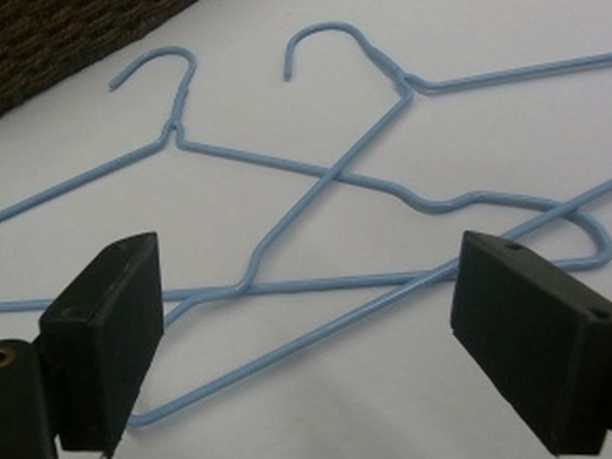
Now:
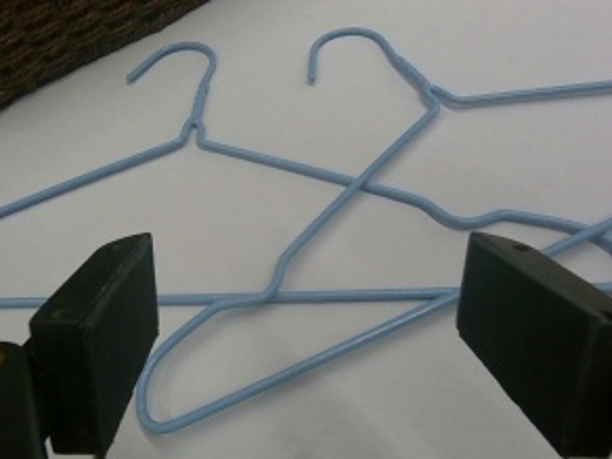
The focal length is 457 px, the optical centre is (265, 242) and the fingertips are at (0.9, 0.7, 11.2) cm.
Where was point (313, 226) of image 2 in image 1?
[287, 218]
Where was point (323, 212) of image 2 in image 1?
[297, 204]
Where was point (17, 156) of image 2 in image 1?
[6, 166]
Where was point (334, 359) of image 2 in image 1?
[307, 346]
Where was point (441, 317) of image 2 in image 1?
[413, 301]
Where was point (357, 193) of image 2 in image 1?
[331, 184]
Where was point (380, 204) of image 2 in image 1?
[354, 192]
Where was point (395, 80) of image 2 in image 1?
[370, 71]
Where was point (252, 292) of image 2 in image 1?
[226, 285]
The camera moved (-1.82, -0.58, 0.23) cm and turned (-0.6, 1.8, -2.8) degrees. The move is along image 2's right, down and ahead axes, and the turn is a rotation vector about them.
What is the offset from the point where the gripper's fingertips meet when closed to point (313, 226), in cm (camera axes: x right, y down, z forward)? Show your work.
Same point in image 1: (287, 218)
Lens distortion: small
With the camera's turn undone = (287, 218) rotated by (0.6, -1.8, 2.8) degrees = (274, 214)
Parallax in x = 274 - 313 = -39 px
Pixels from centre = 274 - 265 = 9 px
Depth = (focal length * move right - pixels from centre * move ahead) / parallax = (457 * (-1.82) - 9 * 0.23) / (-39) = (-831.74 - 2.07) / (-39) = -833.81 / (-39) = 21.4 cm
Right of the camera = (x - centre x) * depth / focal length = (313 - 265) * 21.4 / 457 = 2.2 cm
Down from the camera = (y - centre y) * depth / focal length = (226 - 242) * 21.4 / 457 = -0.7 cm
From the fingertips = (right, down, depth) - fingertips = (2.2, -0.7, 21.4) - (0.9, 0.7, 11.2) = (1.3, -1.4, 10.2) cm
Would the fingertips close on that exact spot? no
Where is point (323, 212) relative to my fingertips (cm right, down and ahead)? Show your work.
Same point in image 1: (297, 204)
Lens distortion: small
With the camera's turn undone = (297, 204) rotated by (0.6, -1.8, 2.8) degrees = (285, 201)
Parallax in x = 285 - 323 = -38 px
Pixels from centre = 285 - 265 = 20 px
Depth = (focal length * move right - pixels from centre * move ahead) / parallax = (457 * (-1.82) - 20 * 0.23) / (-38) = (-831.74 - 4.6) / (-38) = -836.34 / (-38) = 22.0 cm
Right of the camera = (x - centre x) * depth / focal length = (323 - 265) * 22.0 / 457 = 2.8 cm
Down from the camera = (y - centre y) * depth / focal length = (212 - 242) * 22.0 / 457 = -1.4 cm
From the fingertips = (right, down, depth) - fingertips = (2.8, -1.4, 22.0) - (0.9, 0.7, 11.2) = (1.9, -2.1, 10.8) cm
Would the fingertips close on that exact spot? no
